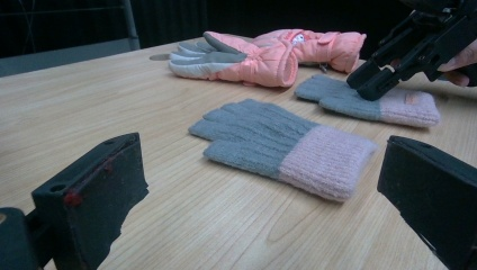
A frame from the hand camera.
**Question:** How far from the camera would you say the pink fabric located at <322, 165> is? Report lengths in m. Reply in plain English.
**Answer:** The range from the camera to the pink fabric located at <322, 165> is 0.174 m.

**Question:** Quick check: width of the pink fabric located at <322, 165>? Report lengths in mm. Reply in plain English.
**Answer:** From the image, the width of the pink fabric located at <322, 165> is estimated at 51 mm.

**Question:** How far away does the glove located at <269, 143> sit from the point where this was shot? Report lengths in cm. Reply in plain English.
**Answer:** Looking through the camera, the glove located at <269, 143> is about 21.1 cm away.

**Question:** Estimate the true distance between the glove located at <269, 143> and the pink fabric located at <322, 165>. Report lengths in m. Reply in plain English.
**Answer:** The segment joining the glove located at <269, 143> and the pink fabric located at <322, 165> has a length of 0.052 m.

